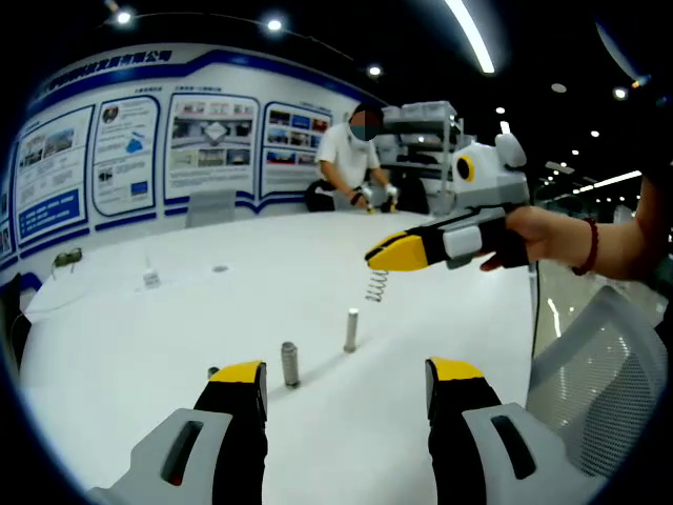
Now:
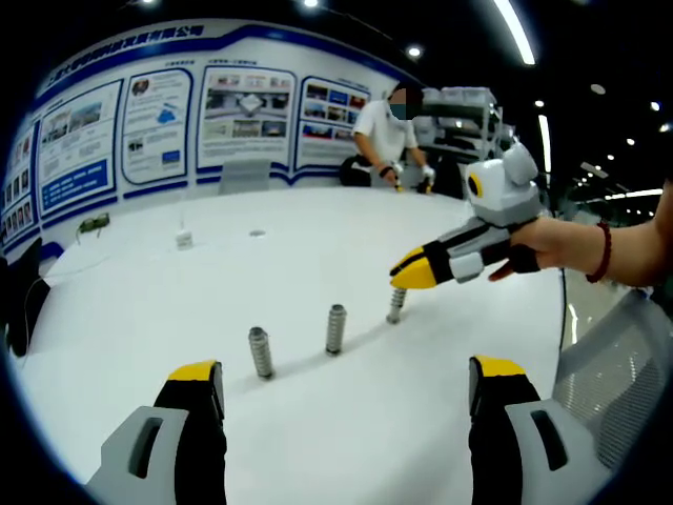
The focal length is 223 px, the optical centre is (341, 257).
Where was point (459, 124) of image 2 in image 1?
[421, 139]
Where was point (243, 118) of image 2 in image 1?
[208, 147]
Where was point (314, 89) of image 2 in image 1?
[277, 115]
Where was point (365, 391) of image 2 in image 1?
[327, 420]
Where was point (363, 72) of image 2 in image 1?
[324, 94]
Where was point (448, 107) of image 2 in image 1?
[409, 124]
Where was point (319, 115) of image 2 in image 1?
[282, 140]
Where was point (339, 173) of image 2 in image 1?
[304, 198]
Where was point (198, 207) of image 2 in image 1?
[165, 242]
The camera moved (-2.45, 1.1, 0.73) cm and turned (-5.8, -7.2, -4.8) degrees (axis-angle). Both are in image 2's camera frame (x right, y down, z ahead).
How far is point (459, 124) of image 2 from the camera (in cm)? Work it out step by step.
Match in image 1: (421, 139)
Lens distortion: too large to triangulate
Estimated depth: about 296.5 cm
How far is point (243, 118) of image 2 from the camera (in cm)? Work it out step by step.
Match in image 1: (208, 147)
Lens distortion: too large to triangulate
Estimated depth: about 165.0 cm
